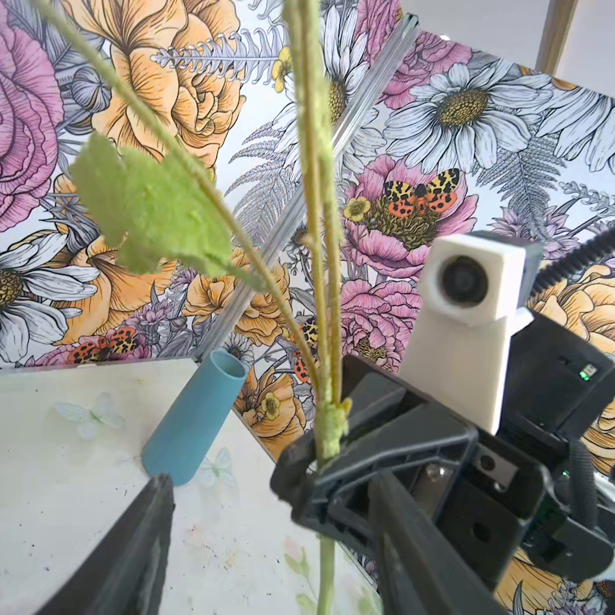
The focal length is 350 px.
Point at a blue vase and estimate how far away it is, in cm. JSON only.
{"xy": [181, 441], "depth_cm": 55.6}
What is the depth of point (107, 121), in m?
0.49
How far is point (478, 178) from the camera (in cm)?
71.3
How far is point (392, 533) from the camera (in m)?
0.08
